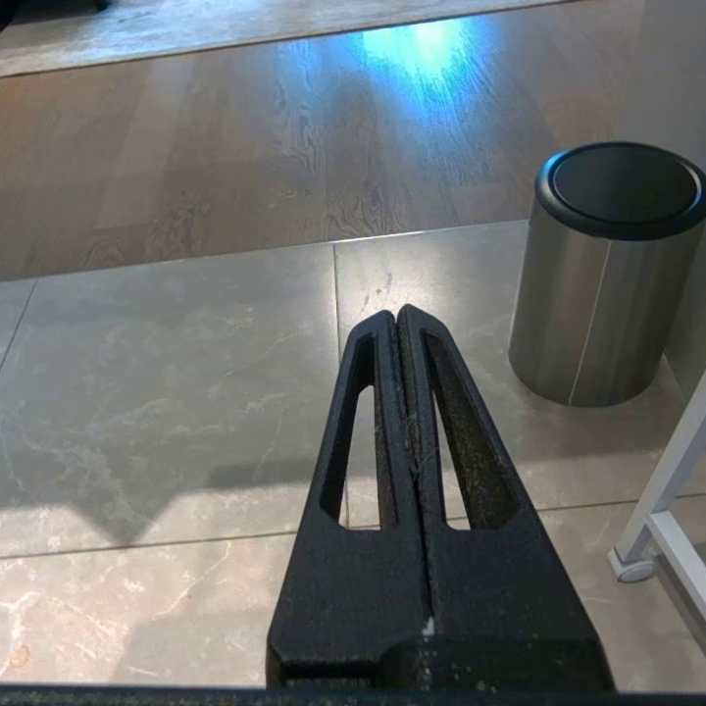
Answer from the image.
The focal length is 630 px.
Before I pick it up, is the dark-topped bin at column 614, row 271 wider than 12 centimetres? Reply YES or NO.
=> YES.
